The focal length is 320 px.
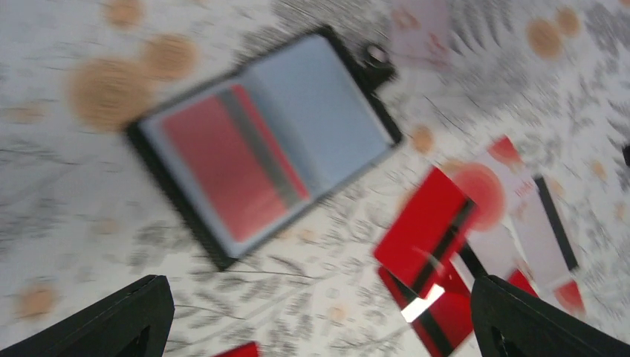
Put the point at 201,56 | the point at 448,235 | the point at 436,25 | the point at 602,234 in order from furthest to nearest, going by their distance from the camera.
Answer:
1. the point at 602,234
2. the point at 436,25
3. the point at 448,235
4. the point at 201,56

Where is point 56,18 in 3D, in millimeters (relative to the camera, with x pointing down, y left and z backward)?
(-95, 155, -189)

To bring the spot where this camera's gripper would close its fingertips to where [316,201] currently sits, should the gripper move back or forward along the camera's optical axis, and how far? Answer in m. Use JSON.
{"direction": "forward", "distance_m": 0.114}

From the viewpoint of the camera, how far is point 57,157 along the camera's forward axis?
0.589ft

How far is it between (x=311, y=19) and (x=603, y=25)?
31.2cm

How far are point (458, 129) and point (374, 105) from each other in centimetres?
7.8

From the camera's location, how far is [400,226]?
0.232 meters

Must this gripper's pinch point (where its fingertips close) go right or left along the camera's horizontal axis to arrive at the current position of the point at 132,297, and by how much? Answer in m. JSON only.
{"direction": "left", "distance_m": 0.046}

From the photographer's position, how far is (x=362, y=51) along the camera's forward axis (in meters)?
0.243

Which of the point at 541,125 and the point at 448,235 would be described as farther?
the point at 541,125

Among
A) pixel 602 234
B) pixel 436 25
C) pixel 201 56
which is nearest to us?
pixel 201 56

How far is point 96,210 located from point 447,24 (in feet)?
0.956

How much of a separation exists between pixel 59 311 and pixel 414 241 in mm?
219

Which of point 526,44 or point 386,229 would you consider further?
point 526,44

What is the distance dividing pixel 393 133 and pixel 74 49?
0.210 meters

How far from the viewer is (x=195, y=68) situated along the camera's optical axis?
0.680ft

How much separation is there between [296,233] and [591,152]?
289 millimetres

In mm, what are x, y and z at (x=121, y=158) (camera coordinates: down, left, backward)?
(-11, 115, -188)

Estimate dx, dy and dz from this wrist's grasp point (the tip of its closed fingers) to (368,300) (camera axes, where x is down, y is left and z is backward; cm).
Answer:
(4.9, -3.3, -12.3)

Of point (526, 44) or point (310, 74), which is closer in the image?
point (310, 74)

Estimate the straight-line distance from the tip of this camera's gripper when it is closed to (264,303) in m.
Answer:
0.118

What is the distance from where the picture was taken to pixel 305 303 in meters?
0.206

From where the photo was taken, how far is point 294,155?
0.205m

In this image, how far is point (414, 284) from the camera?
22.8cm

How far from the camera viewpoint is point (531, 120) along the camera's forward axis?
0.281 metres

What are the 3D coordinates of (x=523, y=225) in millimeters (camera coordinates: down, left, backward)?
(40, -170, -262)

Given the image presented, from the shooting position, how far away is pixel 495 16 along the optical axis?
28.6 centimetres
